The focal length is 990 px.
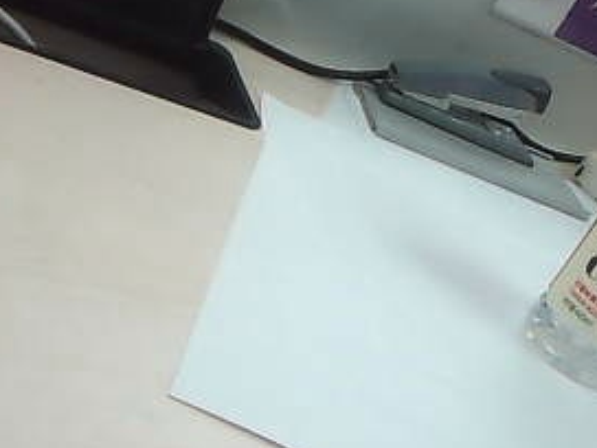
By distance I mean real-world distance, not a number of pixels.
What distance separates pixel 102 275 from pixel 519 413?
0.671ft

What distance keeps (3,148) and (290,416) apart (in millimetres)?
177

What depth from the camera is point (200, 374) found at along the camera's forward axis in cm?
37.3

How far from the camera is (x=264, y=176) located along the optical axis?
1.779ft

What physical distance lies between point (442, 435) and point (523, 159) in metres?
0.392

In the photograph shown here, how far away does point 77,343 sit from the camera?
0.354m

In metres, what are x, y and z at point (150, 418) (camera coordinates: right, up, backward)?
(-0.051, -0.067, -0.340)

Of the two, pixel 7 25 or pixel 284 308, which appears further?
pixel 7 25

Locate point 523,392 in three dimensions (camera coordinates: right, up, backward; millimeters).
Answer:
(109, -82, -481)

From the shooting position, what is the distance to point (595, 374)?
513 mm

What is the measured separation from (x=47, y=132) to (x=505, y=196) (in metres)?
0.349

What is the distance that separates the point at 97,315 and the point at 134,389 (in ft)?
0.128

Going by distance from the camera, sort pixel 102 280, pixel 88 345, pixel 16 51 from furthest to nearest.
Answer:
pixel 16 51, pixel 102 280, pixel 88 345

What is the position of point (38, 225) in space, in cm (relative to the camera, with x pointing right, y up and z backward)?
(-10.6, -0.1, -40.4)

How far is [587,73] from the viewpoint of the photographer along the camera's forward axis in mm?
797

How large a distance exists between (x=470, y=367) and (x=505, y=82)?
1.065 feet

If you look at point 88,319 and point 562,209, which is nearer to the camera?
point 88,319

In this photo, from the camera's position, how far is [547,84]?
758 mm

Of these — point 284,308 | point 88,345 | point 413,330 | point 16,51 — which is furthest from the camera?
point 16,51

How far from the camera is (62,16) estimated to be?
601 millimetres

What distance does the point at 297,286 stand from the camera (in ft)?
1.514

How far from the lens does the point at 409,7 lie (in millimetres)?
738

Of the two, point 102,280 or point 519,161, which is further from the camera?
point 519,161
